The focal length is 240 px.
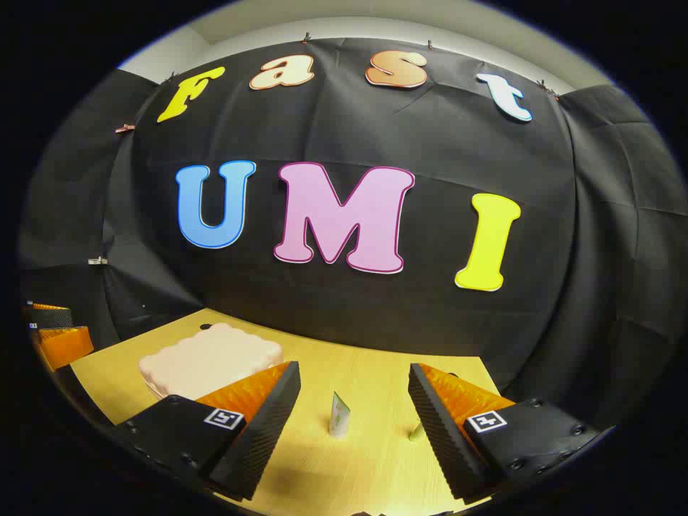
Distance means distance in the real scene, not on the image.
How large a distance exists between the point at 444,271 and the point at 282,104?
28.54 inches

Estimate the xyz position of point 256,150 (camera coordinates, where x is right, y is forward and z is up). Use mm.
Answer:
(-257, 567, 353)

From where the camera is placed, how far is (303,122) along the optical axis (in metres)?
0.532

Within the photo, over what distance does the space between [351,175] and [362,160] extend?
55mm

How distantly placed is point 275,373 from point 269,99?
781 mm

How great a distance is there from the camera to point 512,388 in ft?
1.845

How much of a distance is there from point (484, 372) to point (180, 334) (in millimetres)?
1026

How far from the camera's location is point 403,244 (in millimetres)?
568

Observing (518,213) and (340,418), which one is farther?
(518,213)

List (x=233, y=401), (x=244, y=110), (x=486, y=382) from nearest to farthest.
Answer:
(x=233, y=401) < (x=486, y=382) < (x=244, y=110)

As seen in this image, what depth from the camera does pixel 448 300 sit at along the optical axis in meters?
0.581

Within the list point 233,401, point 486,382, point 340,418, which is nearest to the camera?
point 233,401

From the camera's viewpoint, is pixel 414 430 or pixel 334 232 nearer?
pixel 414 430

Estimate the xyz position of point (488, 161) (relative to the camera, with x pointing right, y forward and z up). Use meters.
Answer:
(0.391, 0.489, 0.306)

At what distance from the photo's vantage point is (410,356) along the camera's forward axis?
0.658 metres

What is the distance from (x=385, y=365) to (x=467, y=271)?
15.36 inches

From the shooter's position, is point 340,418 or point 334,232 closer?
point 340,418

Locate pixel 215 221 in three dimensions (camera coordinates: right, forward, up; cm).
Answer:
(-40.0, 62.8, 13.2)

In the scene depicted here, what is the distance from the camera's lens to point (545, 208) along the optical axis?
0.475 m

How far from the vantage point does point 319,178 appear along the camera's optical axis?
55.6cm

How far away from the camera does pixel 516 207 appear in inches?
19.43

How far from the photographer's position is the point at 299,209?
58.3cm

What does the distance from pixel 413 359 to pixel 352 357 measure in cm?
19.8
